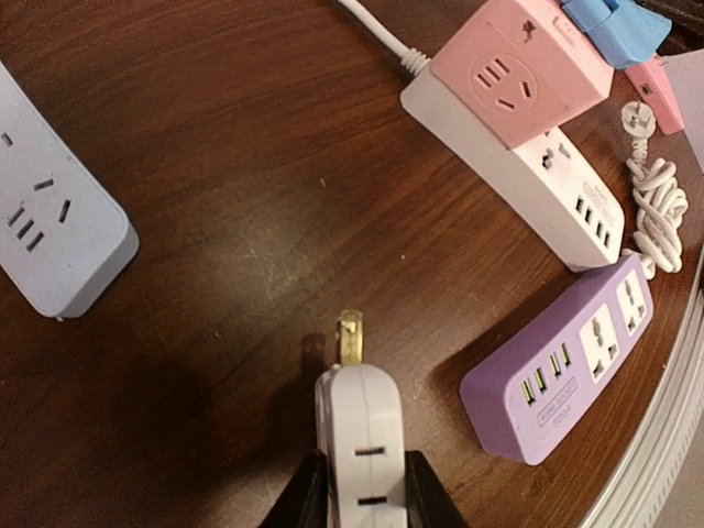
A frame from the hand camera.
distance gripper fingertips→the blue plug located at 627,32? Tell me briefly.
Around 18.8 cm, I'd say.
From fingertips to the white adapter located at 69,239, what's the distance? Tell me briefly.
Around 11.2 cm to the white adapter located at 69,239.
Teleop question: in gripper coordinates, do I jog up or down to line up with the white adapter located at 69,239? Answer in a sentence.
In the gripper's own frame, pointing straight at the white adapter located at 69,239 requires the gripper to move up.
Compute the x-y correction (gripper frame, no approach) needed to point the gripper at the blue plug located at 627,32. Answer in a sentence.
Aligning the claw with the blue plug located at 627,32 in the gripper's own frame takes 10.8 cm right and 13.5 cm up.
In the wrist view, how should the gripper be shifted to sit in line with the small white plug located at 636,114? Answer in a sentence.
Adjust 23.7 cm right and 11.5 cm up.
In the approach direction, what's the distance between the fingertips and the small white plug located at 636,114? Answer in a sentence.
I'd say 21.7 cm.
